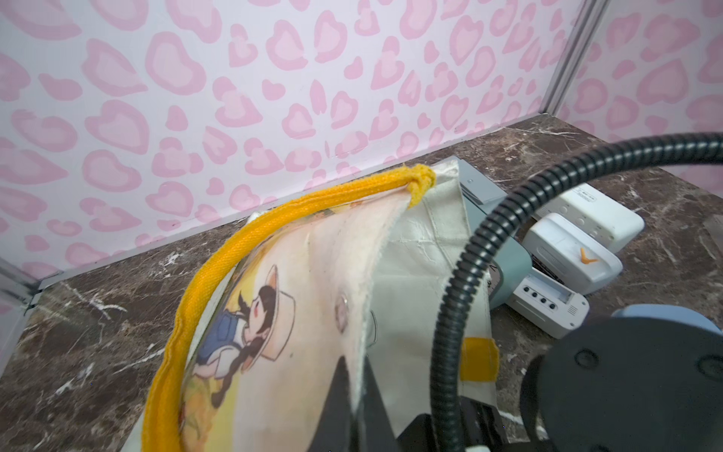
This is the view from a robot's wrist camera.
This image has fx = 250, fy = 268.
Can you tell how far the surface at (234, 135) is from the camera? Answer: ~43.9 cm
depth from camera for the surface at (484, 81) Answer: ~56.1 cm
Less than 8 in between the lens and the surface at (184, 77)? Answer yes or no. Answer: No
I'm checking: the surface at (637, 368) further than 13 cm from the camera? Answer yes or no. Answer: No
